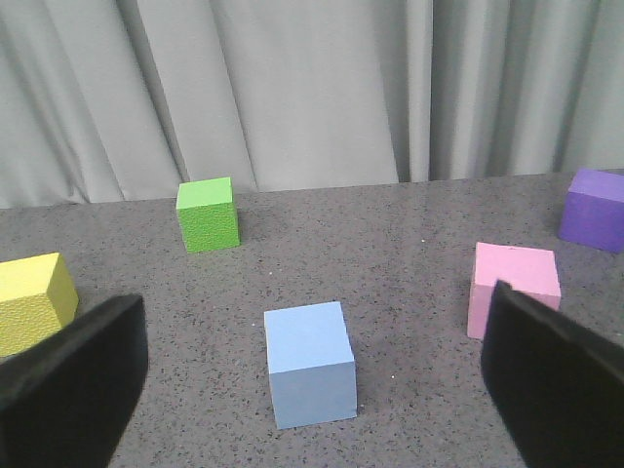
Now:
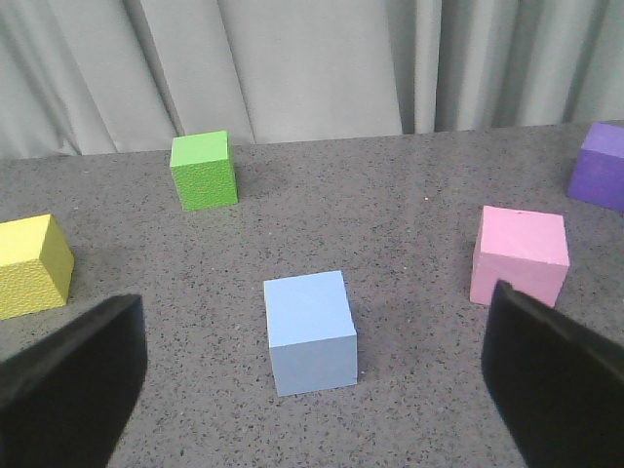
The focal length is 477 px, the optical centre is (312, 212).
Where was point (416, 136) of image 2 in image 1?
[412, 184]
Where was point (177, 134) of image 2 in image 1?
[184, 181]
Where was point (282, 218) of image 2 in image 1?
[282, 260]
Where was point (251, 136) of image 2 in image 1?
[253, 185]
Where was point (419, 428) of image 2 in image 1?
[420, 460]
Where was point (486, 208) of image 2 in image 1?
[479, 244]
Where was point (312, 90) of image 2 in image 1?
[312, 141]
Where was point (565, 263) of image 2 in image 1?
[557, 294]
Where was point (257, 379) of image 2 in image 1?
[257, 413]
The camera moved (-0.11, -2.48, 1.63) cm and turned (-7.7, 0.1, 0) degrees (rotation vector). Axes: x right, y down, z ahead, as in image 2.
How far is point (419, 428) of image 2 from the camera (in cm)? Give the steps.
Same point in image 1: (420, 460)
Lens distortion: small
With the camera's turn undone = (420, 460) rotated by (7.7, -0.1, 0) degrees = (413, 383)
Parallax in y = 383 - 428 = -45 px
Pixels from centre = 383 - 212 = 171 px
Depth = (focal length * move down - pixels from centre * move ahead) / parallax = (477 * (-2.48) - 171 * 1.63) / (-45) = (-1182.96 - 278.73) / (-45) = -1461.69 / (-45) = 32.5 cm
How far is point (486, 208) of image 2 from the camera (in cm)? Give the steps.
Same point in image 1: (479, 244)
Lens distortion: small
With the camera's turn undone = (479, 244) rotated by (7.7, -0.1, 0) degrees = (478, 180)
Parallax in y = 180 - 208 = -28 px
Pixels from centre = 180 - 212 = -32 px
Depth = (focal length * move down - pixels from centre * move ahead) / parallax = (477 * (-2.48) - (-32) * 1.63) / (-28) = (-1182.96 - (-52.16)) / (-28) = -1130.8 / (-28) = 40.4 cm
